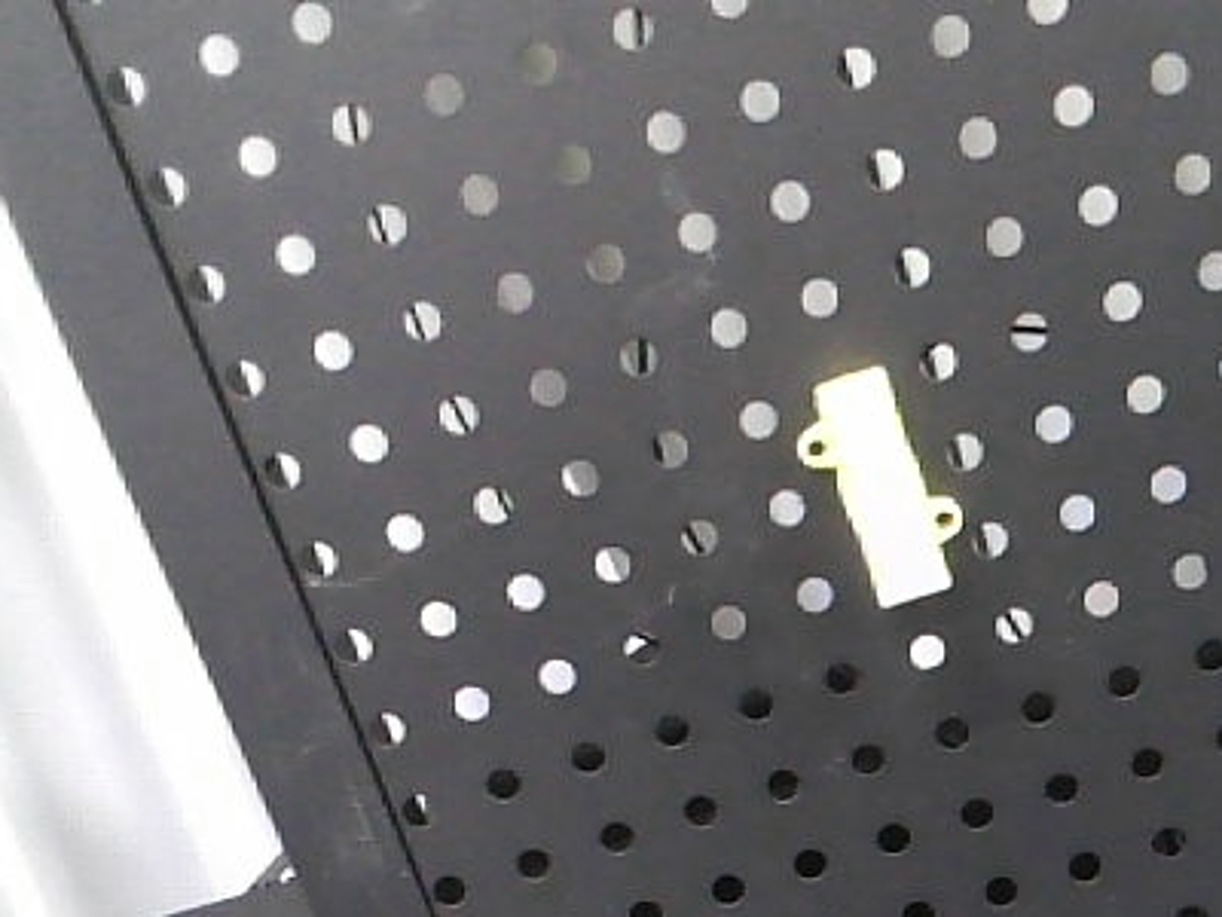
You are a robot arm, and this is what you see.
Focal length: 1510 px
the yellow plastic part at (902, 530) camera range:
23.9 cm
